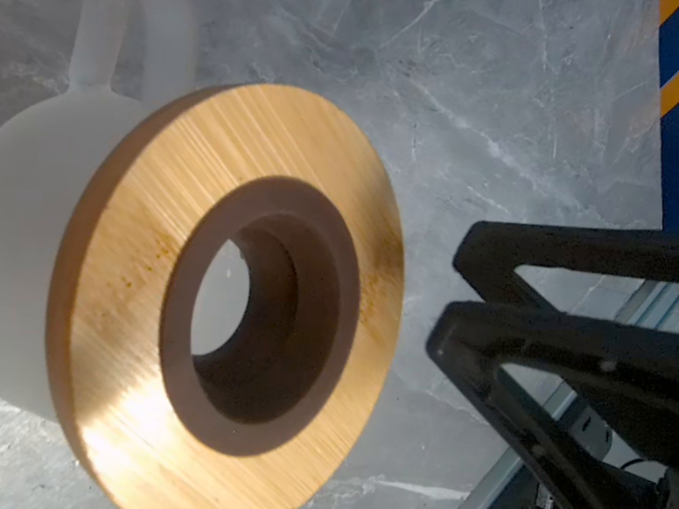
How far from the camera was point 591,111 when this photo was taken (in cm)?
49.6

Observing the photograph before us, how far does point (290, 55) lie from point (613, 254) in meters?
0.150

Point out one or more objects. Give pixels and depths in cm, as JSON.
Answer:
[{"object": "matt dark-brown collar", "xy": [327, 259], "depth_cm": 14.8}]

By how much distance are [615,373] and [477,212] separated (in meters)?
0.262

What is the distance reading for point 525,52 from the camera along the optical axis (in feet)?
1.355

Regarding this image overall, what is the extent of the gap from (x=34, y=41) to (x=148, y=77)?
0.146ft

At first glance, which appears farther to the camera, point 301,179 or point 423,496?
point 423,496

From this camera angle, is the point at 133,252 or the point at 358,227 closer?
the point at 133,252

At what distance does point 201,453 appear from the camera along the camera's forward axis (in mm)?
126

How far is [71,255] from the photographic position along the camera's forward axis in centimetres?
9.8

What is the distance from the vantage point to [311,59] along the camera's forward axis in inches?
10.64

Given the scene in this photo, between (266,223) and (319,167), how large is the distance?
0.018 m

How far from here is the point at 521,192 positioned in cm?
43.4

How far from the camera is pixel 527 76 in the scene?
417 mm

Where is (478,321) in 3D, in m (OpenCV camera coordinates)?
(0.029, 0.014, 0.145)

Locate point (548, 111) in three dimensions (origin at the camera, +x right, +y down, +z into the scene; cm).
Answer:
(13.4, -9.3, 44.7)

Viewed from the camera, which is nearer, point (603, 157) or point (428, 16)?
point (428, 16)

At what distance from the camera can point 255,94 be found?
4.83 inches
